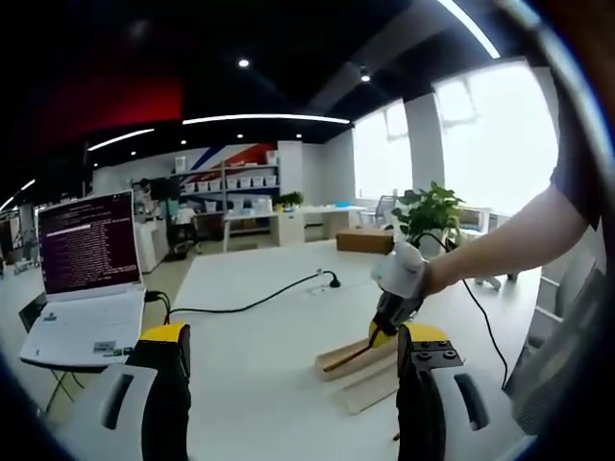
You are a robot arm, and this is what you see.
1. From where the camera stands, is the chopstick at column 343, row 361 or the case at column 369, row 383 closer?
In the comparison between the chopstick at column 343, row 361 and the case at column 369, row 383, the closer to the camera is the case.
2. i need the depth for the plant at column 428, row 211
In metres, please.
The camera sees the plant at column 428, row 211 at a depth of 0.856 m.
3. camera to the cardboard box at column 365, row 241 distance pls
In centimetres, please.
The camera sees the cardboard box at column 365, row 241 at a depth of 95.0 cm.
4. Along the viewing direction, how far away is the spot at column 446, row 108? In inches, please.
The depth of the spot at column 446, row 108 is 78.7 in.
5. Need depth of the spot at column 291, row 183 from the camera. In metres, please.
In camera coordinates, the spot at column 291, row 183 has a depth of 5.737 m.
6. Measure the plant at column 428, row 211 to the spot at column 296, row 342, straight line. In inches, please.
The actual distance between the plant at column 428, row 211 and the spot at column 296, row 342 is close to 33.2 in.
